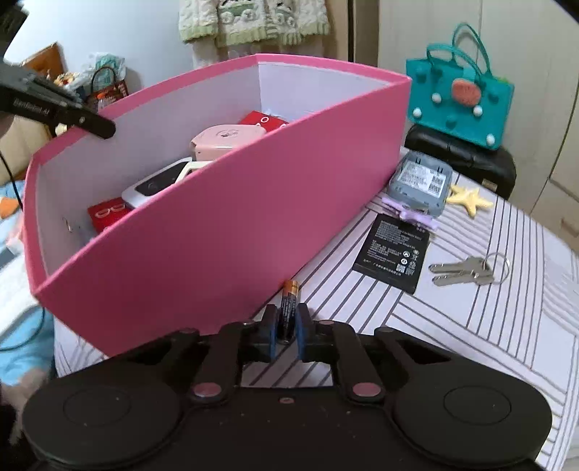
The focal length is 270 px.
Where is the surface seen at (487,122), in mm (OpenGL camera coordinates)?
(541, 345, -514)

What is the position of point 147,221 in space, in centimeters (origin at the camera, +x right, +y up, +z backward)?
(-4.7, 1.0, -8.2)

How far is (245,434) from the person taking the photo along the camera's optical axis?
4.4cm

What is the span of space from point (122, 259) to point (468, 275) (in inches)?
8.95

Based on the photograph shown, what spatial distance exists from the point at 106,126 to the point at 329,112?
0.20 m

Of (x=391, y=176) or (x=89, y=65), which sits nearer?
(x=391, y=176)

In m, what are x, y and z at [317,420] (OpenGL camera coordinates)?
(0.007, -0.036, -0.049)

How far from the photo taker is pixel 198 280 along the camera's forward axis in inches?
4.57

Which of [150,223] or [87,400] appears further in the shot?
[150,223]

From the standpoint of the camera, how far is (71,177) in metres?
0.19

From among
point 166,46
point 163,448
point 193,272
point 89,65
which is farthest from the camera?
point 166,46

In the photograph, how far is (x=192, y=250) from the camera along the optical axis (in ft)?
0.34

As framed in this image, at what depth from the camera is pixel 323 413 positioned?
51mm

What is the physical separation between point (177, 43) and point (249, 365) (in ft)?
5.21

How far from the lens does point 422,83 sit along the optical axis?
57.4cm

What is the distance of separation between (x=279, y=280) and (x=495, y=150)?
2.659ft

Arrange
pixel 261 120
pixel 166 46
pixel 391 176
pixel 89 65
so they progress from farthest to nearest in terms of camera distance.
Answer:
pixel 166 46 > pixel 89 65 > pixel 261 120 > pixel 391 176

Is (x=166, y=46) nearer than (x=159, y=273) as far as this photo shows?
No

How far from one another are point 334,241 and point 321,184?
6.8cm

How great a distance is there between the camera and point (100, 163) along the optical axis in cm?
20.6

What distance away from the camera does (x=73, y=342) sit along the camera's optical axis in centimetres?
15.4

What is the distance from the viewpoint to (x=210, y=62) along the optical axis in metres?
0.80

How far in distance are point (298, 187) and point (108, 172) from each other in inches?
8.02
